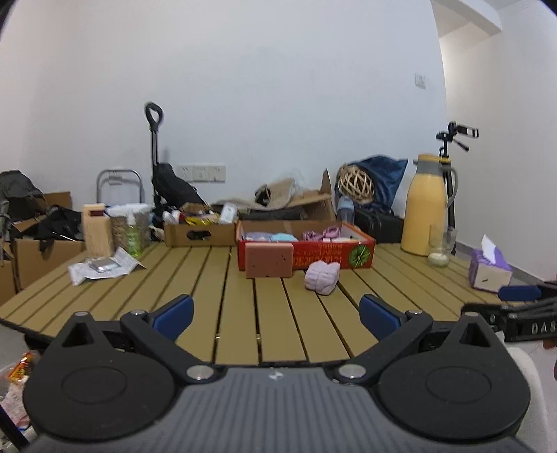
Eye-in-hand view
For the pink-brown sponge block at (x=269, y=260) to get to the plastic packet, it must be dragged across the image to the left.
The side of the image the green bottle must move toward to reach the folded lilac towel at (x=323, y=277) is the right.
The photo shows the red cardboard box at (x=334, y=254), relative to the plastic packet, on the right.
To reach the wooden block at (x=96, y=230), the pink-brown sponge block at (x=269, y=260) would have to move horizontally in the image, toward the left.
